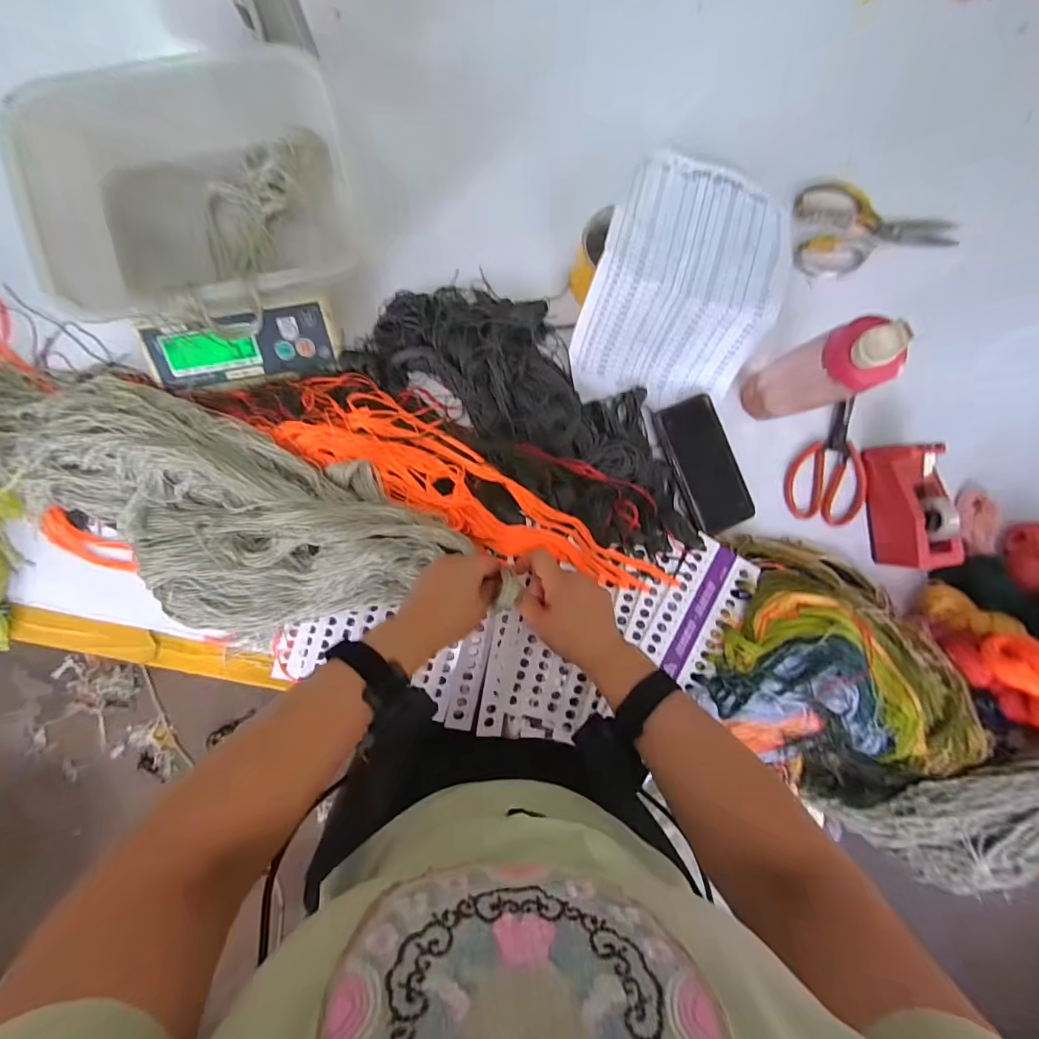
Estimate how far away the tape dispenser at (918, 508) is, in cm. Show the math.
Edge pixels: (912, 444), (912, 570)
Physical size across the line of sight ≈ 15.4 cm
Size in pixels = 570 - 444 = 126 px
Focal length ≈ 480 px
Depth = focal length * physical size / size in pixels = 480 * 15.4 / 126 = 58.7 cm
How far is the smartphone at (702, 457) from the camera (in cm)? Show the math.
Edge pixels: (674, 403), (729, 529)
Physical size across the line of sight ≈ 17.1 cm
Size in pixels = sqrt((729 - 674)^2 + (529 - 403)^2) = 137 px
Depth = focal length * physical size / size in pixels = 480 * 17.1 / 137 = 59.9 cm
